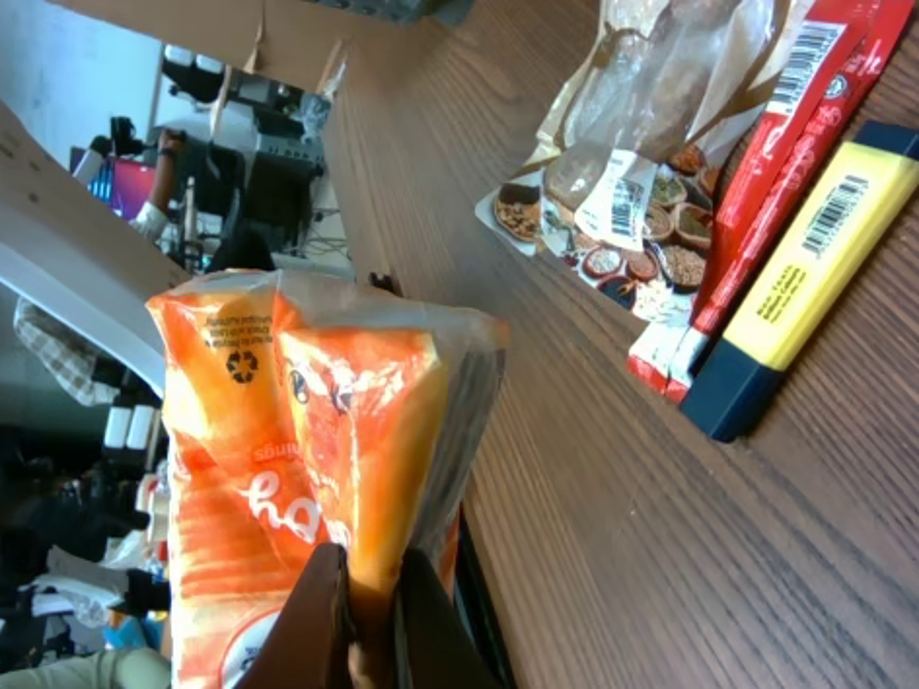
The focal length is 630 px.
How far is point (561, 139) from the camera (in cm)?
34.3
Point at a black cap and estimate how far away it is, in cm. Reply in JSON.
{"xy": [729, 396], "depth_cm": 22.8}
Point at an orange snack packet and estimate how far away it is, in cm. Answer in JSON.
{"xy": [279, 475], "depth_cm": 10.7}
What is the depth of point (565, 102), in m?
0.347
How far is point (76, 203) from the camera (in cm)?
31.0
